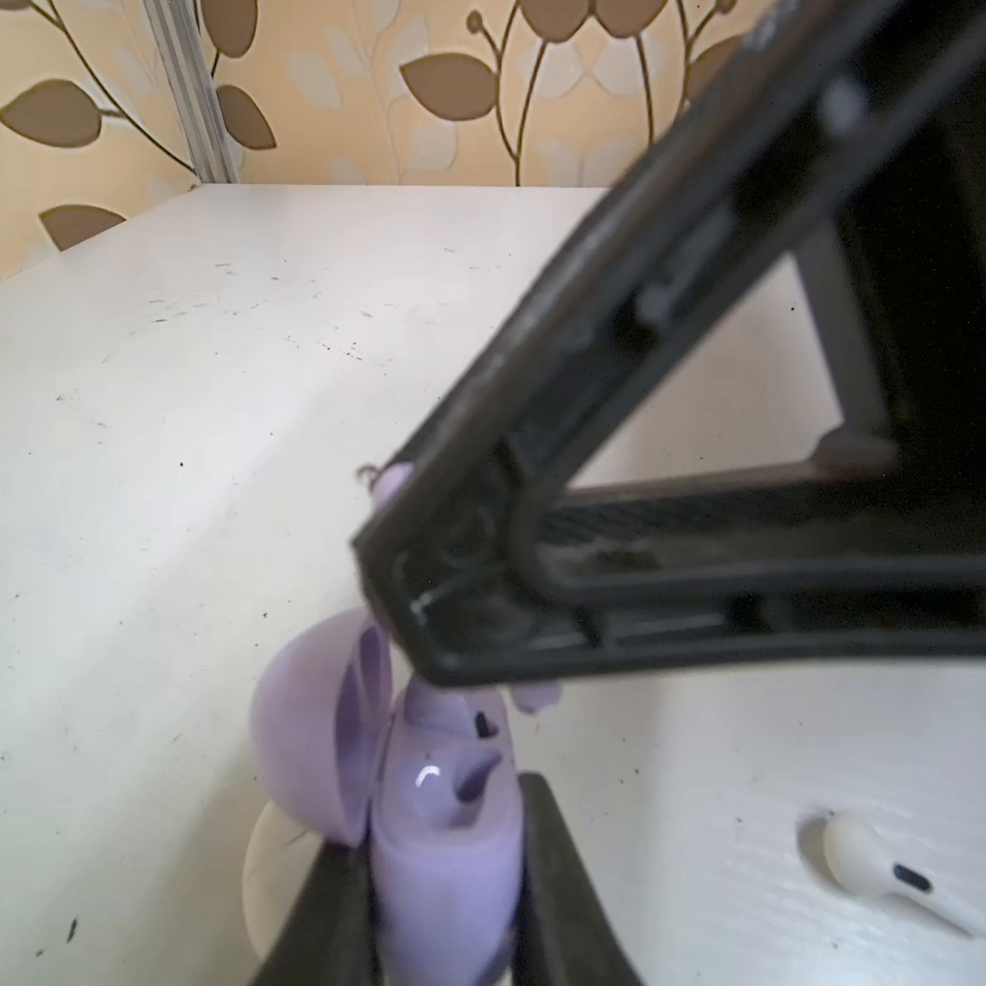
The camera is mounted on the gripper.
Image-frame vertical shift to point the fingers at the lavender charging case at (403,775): up
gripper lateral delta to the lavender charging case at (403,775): left: 0.3 inches
